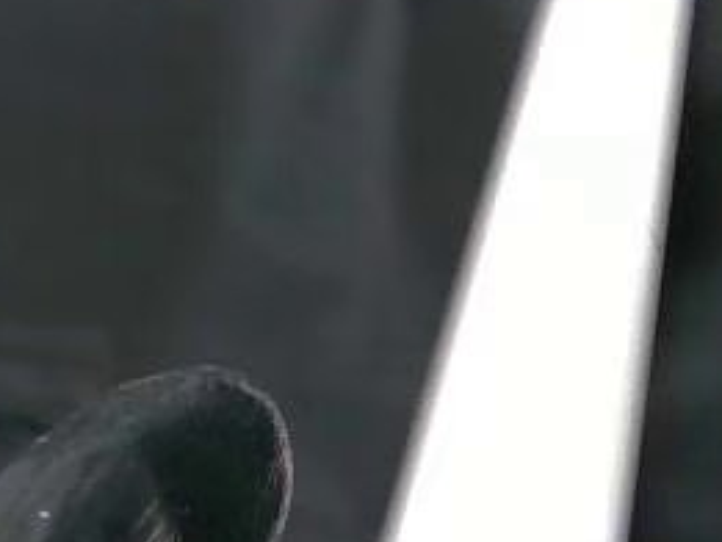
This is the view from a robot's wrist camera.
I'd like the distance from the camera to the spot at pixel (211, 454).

8.8 cm

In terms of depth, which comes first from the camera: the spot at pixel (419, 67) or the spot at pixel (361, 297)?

the spot at pixel (361, 297)

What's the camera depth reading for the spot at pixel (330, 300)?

18.8 cm

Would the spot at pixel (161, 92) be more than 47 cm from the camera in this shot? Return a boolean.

false

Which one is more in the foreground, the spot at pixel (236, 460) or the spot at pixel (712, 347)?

the spot at pixel (236, 460)

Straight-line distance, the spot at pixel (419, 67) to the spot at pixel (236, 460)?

14.0 cm

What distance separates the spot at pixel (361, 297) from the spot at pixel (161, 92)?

7.4 cm

